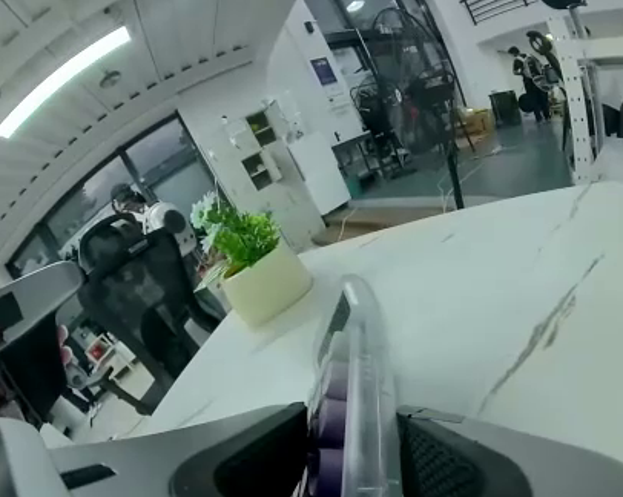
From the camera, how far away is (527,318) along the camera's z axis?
12.7cm

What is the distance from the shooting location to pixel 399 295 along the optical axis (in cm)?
23.4

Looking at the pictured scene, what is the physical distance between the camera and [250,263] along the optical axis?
0.348 metres

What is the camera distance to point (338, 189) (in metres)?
3.162

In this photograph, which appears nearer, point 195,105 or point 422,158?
point 422,158

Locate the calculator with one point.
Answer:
(355, 402)

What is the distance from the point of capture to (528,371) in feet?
0.311

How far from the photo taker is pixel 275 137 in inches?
115.31

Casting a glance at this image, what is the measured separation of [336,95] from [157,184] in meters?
2.893

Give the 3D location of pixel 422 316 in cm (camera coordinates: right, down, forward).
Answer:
(10.2, 6.1, 19.0)

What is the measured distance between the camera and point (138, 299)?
2.525 ft

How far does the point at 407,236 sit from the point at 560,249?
218mm

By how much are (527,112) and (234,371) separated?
6.434 metres

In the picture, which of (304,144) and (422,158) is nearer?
(422,158)

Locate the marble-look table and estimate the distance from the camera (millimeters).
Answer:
(519, 279), 162 millimeters

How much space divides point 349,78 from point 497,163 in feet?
9.147

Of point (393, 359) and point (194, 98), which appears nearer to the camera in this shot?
point (393, 359)

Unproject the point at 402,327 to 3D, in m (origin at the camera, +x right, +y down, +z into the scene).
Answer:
(0.083, 0.071, 0.192)

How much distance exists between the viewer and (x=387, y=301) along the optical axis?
0.776 ft
